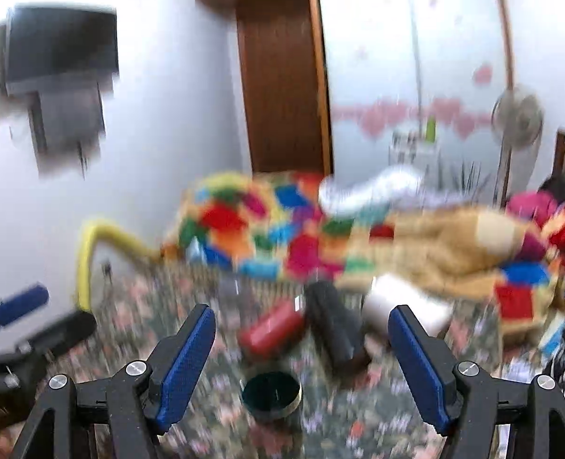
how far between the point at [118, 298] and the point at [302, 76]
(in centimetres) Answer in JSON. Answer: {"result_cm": 258.1}
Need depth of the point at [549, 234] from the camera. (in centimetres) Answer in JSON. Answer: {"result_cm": 71.0}
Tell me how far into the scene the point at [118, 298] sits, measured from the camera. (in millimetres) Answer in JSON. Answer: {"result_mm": 683}
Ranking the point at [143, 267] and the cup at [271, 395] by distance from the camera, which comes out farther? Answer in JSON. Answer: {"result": "point at [143, 267]"}
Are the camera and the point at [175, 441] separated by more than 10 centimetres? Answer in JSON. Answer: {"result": true}
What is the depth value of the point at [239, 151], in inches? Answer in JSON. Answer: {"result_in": 118.5}
